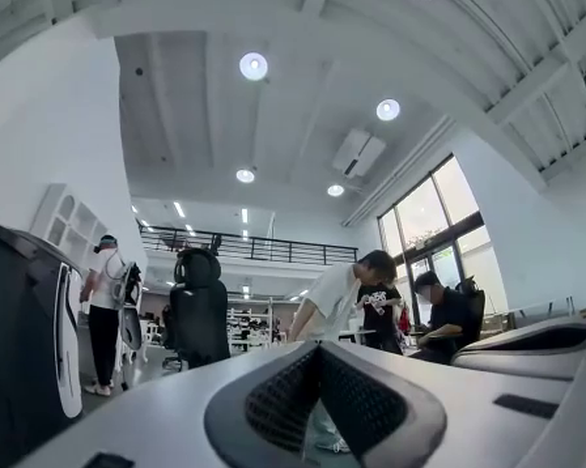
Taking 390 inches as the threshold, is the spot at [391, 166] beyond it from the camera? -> no
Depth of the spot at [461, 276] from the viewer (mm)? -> 3402
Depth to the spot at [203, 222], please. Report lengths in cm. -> 772.8
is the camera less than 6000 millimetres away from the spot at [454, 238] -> yes
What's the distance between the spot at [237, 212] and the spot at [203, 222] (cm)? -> 152.3
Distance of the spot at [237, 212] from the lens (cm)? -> 753.3
